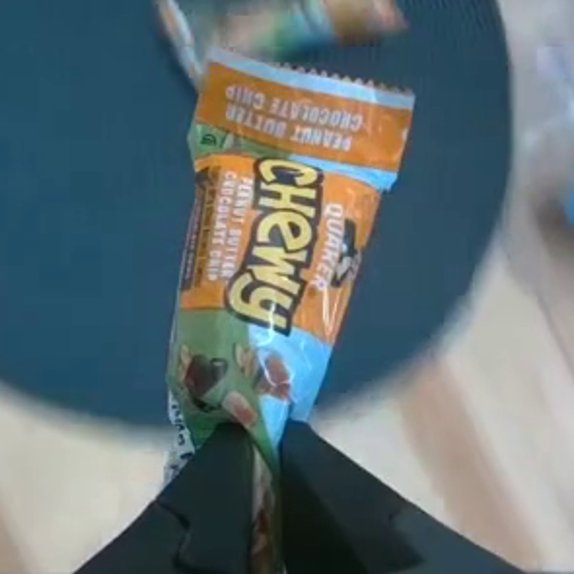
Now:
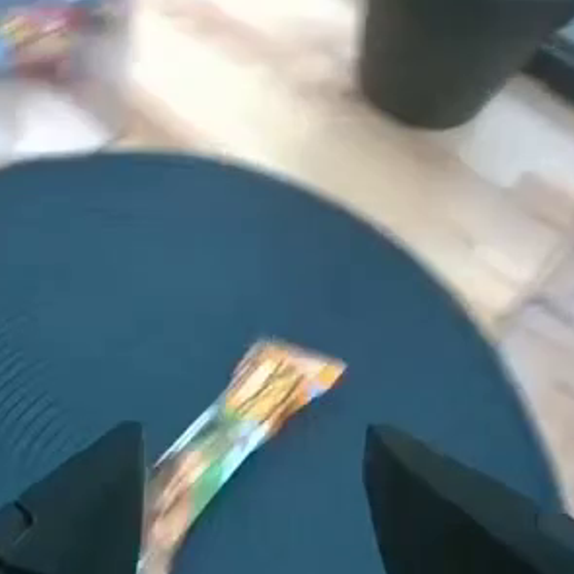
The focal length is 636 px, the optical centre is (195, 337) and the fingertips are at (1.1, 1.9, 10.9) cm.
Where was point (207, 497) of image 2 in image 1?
[284, 43]
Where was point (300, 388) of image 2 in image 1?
[369, 14]
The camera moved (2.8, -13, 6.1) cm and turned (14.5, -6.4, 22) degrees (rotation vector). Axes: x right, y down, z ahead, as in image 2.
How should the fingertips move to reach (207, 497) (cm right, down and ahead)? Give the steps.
Same point in image 1: (284, 43)
Lens distortion: small
Without the rotation = (284, 43) rotated by (-14.5, 6.4, -22) degrees = (266, 192)
Parallax in y = 192 - 497 = -305 px
Pixels from centre = 192 - 337 = -145 px
Depth = (focal length * move down - pixels from centre * move ahead) / parallax = (636 * (-13) - (-145) * 6.1) / (-305) = (-8268 - (-884.5)) / (-305) = -7383.5 / (-305) = 24.2 cm
Right of the camera = (x - centre x) * depth / focal length = (207 - 195) * 24.2 / 636 = 0.5 cm
Down from the camera = (y - centre y) * depth / focal length = (497 - 337) * 24.2 / 636 = 6.1 cm
Offset = (right, down, depth) - fingertips = (0.5, 6.1, 24.2) - (1.1, 1.9, 10.9) = (-0.6, 4.2, 13.3) cm
Between the fingers? no
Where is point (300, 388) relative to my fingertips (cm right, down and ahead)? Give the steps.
Same point in image 1: (369, 14)
Lens distortion: small
Without the rotation = (369, 14) rotated by (-14.5, 6.4, -22) degrees = (328, 138)
Parallax in y = 138 - 388 = -250 px
Pixels from centre = 138 - 337 = -199 px
Depth = (focal length * move down - pixels from centre * move ahead) / parallax = (636 * (-13) - (-199) * 6.1) / (-250) = (-8268 - (-1213.9)) / (-250) = -7054.1 / (-250) = 28.2 cm
Right of the camera = (x - centre x) * depth / focal length = (300 - 195) * 28.2 / 636 = 4.7 cm
Down from the camera = (y - centre y) * depth / focal length = (388 - 337) * 28.2 / 636 = 2.3 cm
Offset = (right, down, depth) - fingertips = (4.7, 2.3, 28.2) - (1.1, 1.9, 10.9) = (3.6, 0.4, 17.3) cm
Between the fingers? no
